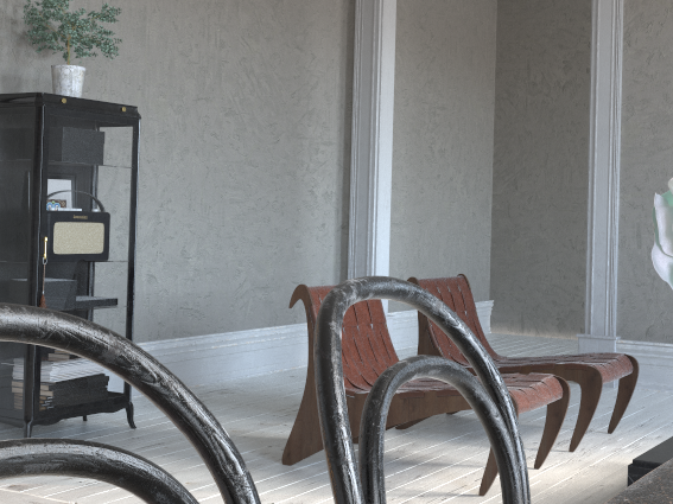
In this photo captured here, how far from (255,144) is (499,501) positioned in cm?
344

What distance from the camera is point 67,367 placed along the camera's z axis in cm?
465

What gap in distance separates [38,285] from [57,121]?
2.23 feet

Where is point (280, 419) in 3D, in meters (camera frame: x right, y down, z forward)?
(-0.26, 0.81, 5.20)

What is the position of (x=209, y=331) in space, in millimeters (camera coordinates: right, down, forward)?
(-729, 460, 6312)

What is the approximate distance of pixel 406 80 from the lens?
803 centimetres

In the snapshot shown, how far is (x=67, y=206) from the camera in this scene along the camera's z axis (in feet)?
15.1

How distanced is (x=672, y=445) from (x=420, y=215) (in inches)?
203

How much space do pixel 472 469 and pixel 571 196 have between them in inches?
201

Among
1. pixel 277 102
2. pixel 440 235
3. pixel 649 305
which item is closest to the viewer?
pixel 649 305

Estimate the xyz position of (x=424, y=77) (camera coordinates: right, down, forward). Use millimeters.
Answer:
(691, -1380, 8248)

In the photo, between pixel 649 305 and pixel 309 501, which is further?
pixel 649 305

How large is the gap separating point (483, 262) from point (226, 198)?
3.48 metres

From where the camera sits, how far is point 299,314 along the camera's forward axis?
7.03 m

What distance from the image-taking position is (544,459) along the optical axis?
414 cm

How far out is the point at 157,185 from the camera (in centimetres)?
591

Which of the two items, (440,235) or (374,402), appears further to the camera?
(440,235)

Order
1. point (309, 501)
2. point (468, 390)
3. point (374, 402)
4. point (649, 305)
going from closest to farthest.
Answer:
point (374, 402) < point (468, 390) < point (309, 501) < point (649, 305)

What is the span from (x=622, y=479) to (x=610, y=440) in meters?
0.73

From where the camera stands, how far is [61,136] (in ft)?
15.0

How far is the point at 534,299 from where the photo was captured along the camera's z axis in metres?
9.09

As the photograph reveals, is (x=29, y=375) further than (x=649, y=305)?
No

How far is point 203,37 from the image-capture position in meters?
6.15
